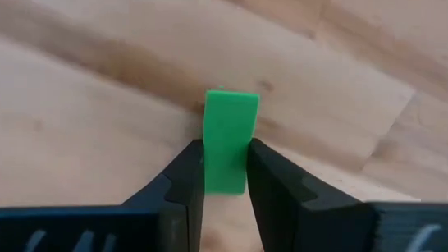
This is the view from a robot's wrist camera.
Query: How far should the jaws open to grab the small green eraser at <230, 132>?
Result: 1.7 cm
